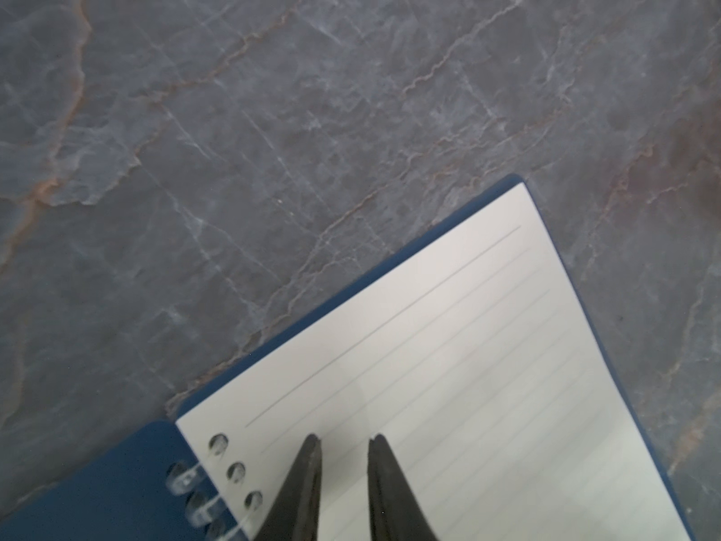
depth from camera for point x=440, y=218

about 11.6 centimeters

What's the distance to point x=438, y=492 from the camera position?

about 11.1 centimeters

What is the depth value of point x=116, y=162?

about 8.5 centimeters

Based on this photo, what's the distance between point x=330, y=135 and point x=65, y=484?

about 12.4 centimeters

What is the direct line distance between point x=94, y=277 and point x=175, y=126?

about 4.8 centimeters

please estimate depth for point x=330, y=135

about 10.5 centimeters

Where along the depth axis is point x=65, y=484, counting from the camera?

about 7.8 centimeters

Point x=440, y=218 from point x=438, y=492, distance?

about 9.4 centimeters

